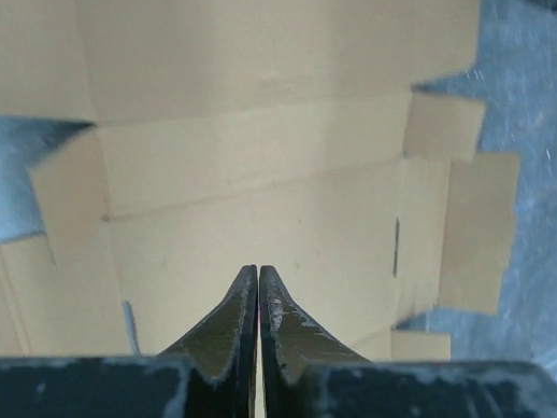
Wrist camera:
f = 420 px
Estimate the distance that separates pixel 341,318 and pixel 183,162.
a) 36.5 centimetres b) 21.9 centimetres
b
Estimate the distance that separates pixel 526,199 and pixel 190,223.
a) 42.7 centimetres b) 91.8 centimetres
a
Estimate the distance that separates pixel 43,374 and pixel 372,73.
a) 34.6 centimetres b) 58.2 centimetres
a
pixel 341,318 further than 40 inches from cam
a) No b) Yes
a
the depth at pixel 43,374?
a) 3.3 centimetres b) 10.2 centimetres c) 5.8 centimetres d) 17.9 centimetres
a
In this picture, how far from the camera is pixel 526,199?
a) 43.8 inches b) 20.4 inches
b
